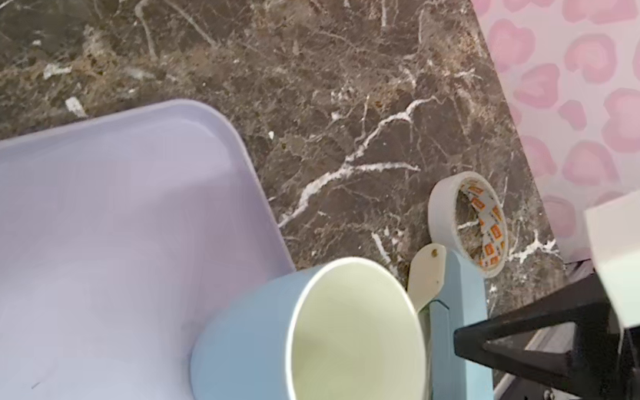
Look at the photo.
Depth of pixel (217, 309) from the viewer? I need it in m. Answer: About 0.297 metres.
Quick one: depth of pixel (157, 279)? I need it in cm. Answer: About 27.9 centimetres.
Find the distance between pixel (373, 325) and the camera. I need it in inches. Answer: About 10.1 inches.
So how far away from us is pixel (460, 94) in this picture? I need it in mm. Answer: About 533 millimetres.
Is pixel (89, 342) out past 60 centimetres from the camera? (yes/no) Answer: No.
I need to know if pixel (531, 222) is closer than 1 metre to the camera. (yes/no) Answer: Yes.
